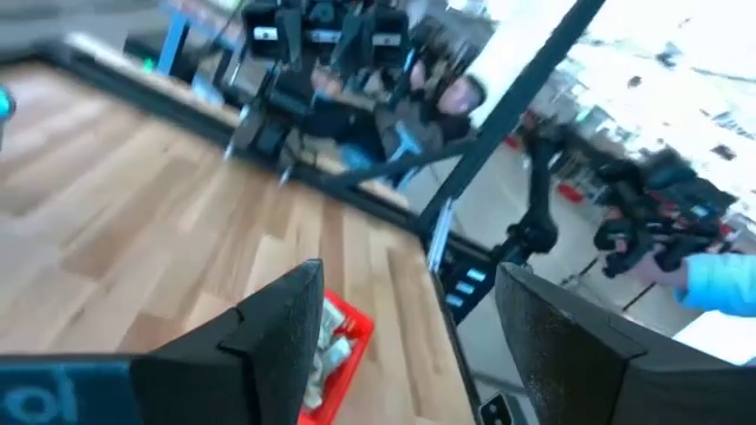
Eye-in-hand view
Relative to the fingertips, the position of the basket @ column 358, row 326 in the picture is lower.
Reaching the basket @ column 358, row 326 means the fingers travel 1.4 inches left, 8.3 inches down and 10.5 inches forward.
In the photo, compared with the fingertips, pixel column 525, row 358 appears lower.
